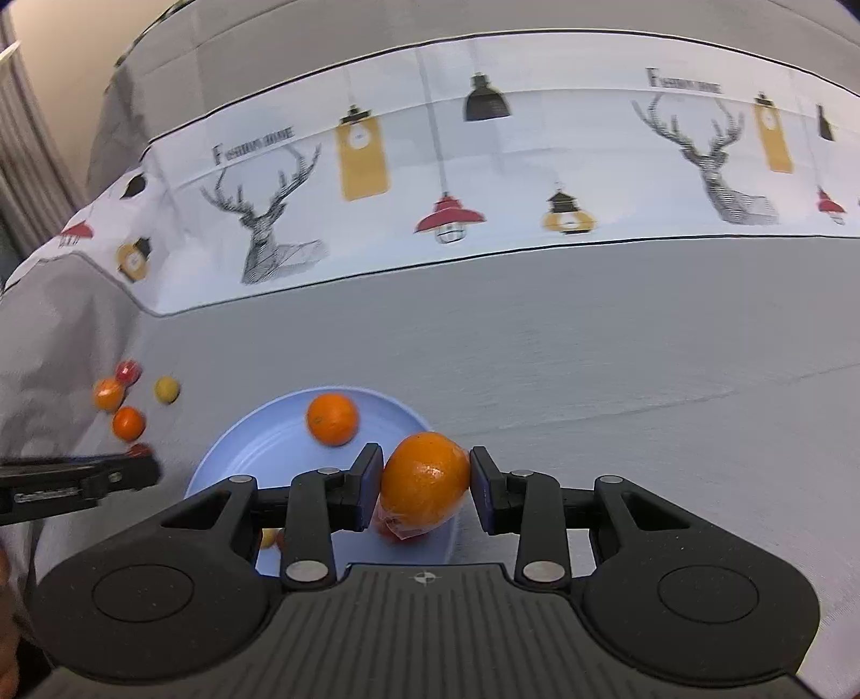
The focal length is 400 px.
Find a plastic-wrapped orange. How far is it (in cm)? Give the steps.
Pixel: (425, 476)
Opposite edges: (384, 468), (458, 505)
Span in the image = √((458 - 384)² + (505 - 468)²) = 83 px
Actual span ≈ 2.9 cm
Distance from the camera = focal length · actual span / span in the image = 400 · 2.9 / 83 = 14.0 cm
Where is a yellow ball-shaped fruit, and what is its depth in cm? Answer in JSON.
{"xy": [165, 389], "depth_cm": 35.1}
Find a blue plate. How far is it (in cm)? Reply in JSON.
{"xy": [270, 445], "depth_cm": 29.4}
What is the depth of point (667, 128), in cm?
39.8
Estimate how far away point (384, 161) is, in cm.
46.7
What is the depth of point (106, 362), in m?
0.395
